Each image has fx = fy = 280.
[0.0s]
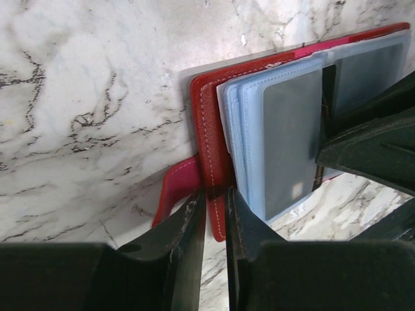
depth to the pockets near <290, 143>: 6.1 in
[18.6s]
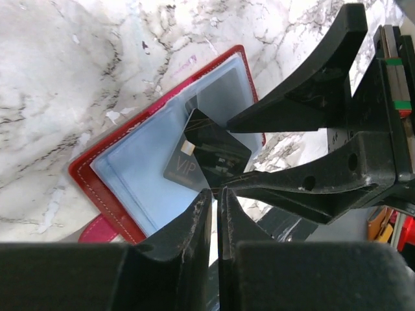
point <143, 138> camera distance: 7.3 in
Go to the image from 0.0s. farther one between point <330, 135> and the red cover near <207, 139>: point <330, 135>
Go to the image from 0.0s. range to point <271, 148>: 5.8 in
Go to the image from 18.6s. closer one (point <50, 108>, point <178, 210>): point <50, 108>
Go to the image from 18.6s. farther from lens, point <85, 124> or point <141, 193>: point <141, 193>
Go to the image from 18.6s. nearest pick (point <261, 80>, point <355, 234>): point <261, 80>
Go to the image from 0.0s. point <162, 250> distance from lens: 2.8 in
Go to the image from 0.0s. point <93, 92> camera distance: 4.3 in
